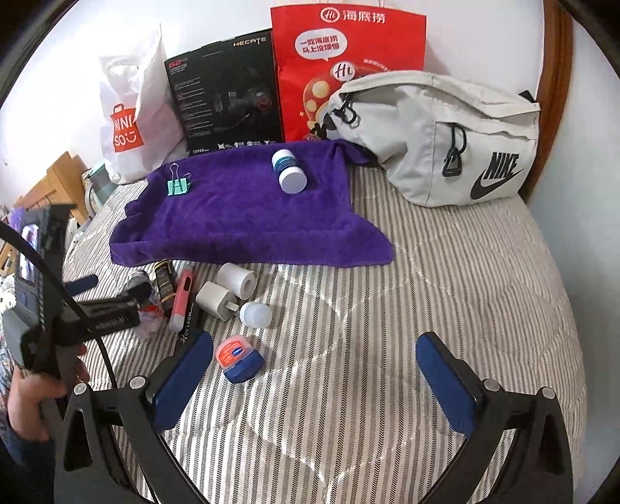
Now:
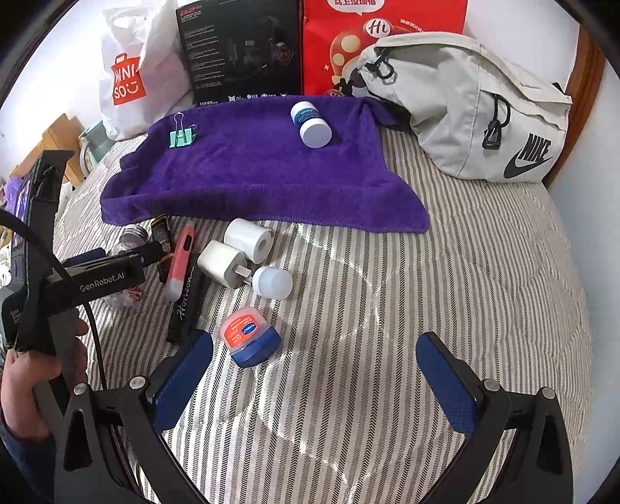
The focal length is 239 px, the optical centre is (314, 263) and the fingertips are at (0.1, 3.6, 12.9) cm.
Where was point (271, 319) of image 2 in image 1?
[256, 344]
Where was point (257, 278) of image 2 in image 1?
[243, 312]
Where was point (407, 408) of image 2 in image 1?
[373, 415]
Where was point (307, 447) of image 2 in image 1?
[287, 448]
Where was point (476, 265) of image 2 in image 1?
[441, 287]
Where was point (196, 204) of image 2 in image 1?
[192, 251]
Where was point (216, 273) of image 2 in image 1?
[211, 308]
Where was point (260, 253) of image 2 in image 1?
[246, 291]
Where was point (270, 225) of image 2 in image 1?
[254, 267]
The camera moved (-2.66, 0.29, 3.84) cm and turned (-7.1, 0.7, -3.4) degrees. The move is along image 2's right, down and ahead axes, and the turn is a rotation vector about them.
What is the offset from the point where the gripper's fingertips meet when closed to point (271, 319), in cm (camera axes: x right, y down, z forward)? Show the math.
Same point in image 1: (256, 344)
Lens distortion: too large to triangulate
Depth by eye: about 17.1 cm
Right of the camera: about -3.2 cm
Down from the camera: about 4.1 cm
Offset = (right, down, depth) - fingertips = (-3.2, 4.1, 17.1) - (0.1, 3.6, 12.9) = (-3.3, 0.5, 4.2) cm
Between the fingers? no
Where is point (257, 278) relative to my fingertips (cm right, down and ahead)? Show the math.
Same point in image 1: (243, 312)
Lens distortion: too large to triangulate
Depth by eye: about 16.5 cm
Right of the camera = (x - centre x) * depth / focal length = (257 - 314) * 16.5 / 239 = -3.9 cm
Down from the camera = (y - centre y) * depth / focal length = (278 - 263) * 16.5 / 239 = 1.0 cm
Offset = (right, down, depth) - fingertips = (-3.9, 1.0, 16.5) - (0.1, 3.6, 12.9) = (-4.0, -2.6, 3.6) cm
Between the fingers? no
